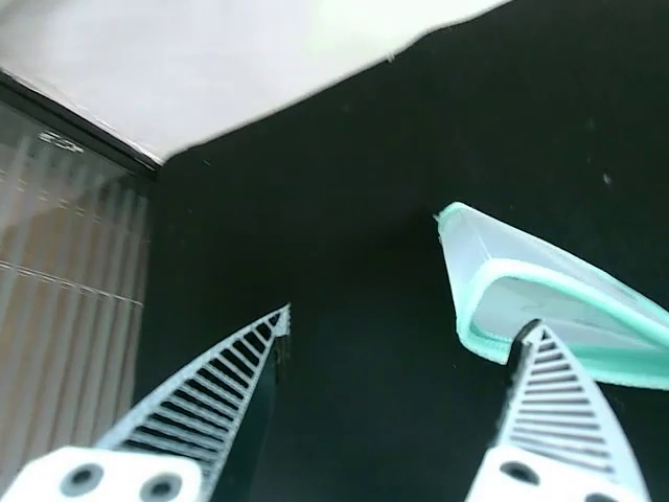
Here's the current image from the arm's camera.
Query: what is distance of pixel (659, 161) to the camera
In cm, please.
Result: Close to 31.9 centimeters.
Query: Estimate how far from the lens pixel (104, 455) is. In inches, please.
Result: Depth: 2.9 inches.
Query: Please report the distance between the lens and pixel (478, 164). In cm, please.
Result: 38.2 centimeters from the camera.
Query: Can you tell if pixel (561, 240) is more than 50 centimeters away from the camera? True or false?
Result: false
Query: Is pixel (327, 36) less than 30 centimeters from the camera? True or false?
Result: false
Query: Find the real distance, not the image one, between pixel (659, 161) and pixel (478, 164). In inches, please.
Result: Just about 4.7 inches.
